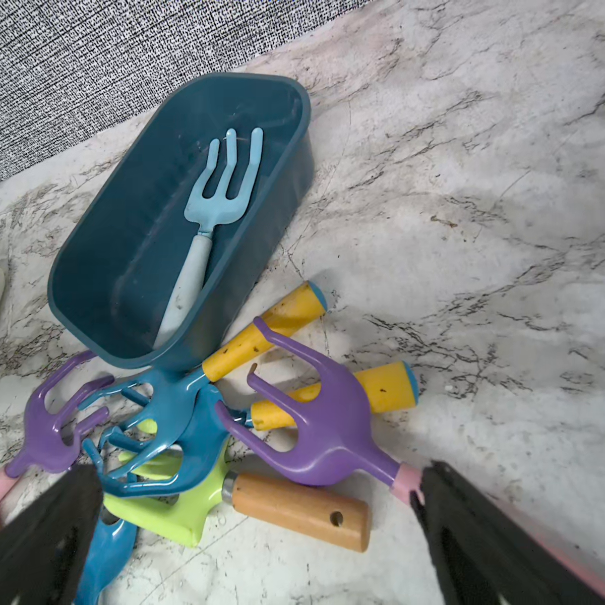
Should you shift left or right to be lined up with the dark teal storage box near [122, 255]?
left
Is it a move to the right to line the TCP up with the yellow handle near [300, 307]? True or false?
true
Tool tip moves 10 cm along its heading. Still short of the dark teal storage box afterwards? True or false?
true
